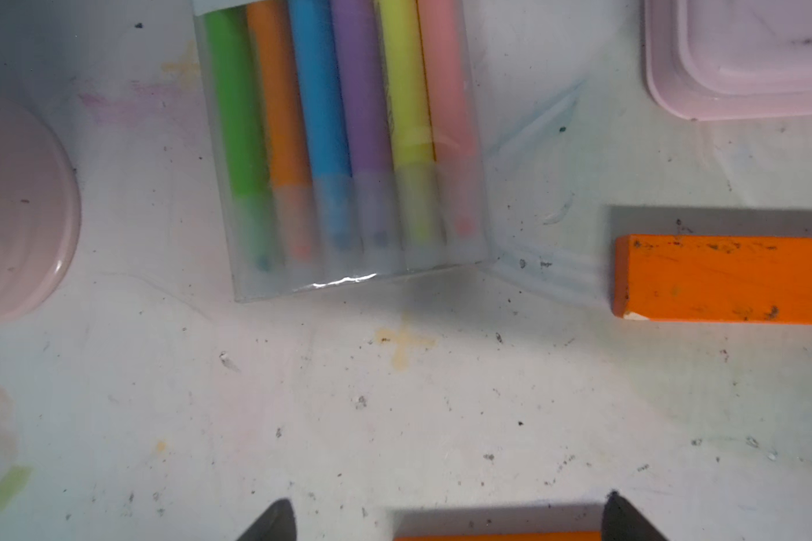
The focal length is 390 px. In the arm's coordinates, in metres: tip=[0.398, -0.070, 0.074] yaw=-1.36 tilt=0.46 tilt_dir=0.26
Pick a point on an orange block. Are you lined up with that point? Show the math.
Orange block: pixel (682, 278)
Where the gripper would land: (451, 417)
Gap right in the image ~ 0.083 m
Gap up in the image ~ 0.052 m
Image right, in the arm's axes = (cos(yaw), sin(yaw)) = (cos(-1.36), sin(-1.36)) = (0.209, -0.978)
Image up, in the arm's axes = (-sin(yaw), cos(yaw)) = (0.978, 0.209)
Move = gap right * image right + gap up * image up = 0.083 * (0.209, -0.978) + 0.052 * (0.978, 0.209) = (0.068, -0.070) m
Target = tip + move = (0.398, -0.070) + (0.068, -0.070) = (0.466, -0.140) m
Distance to move = sqrt(0.068**2 + (-0.070)**2) = 0.098 m
Lined up (within 0.02 m)? 0.098 >= 0.02, so no
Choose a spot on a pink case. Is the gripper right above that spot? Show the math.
Pink case: pixel (809, 12)
Where the gripper would land: (451, 417)
Gap right in the image ~ 0.105 m
Gap up in the image ~ 0.124 m
Image right, in the arm's axes = (cos(yaw), sin(yaw)) = (cos(-1.36), sin(-1.36)) = (0.209, -0.978)
Image up, in the arm's axes = (-sin(yaw), cos(yaw)) = (0.978, 0.209)
Move = gap right * image right + gap up * image up = 0.105 * (0.209, -0.978) + 0.124 * (0.978, 0.209) = (0.143, -0.077) m
Target = tip + move = (0.398, -0.070) + (0.143, -0.077) = (0.541, -0.147) m
Distance to move = sqrt(0.143**2 + (-0.077)**2) = 0.162 m
Lined up (within 0.02 m)? 0.162 >= 0.02, so no
